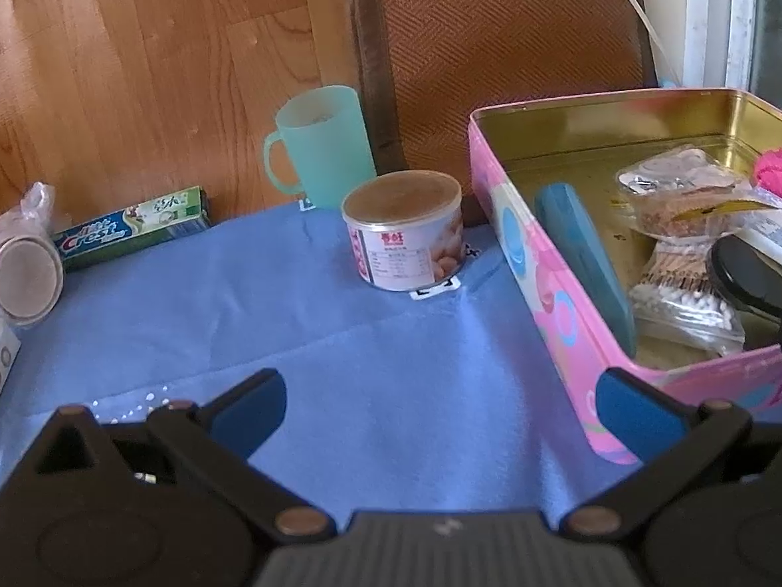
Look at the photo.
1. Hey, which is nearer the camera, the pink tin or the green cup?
the pink tin
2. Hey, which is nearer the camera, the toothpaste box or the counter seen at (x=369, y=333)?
the counter
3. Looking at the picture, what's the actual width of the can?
8.0 centimeters
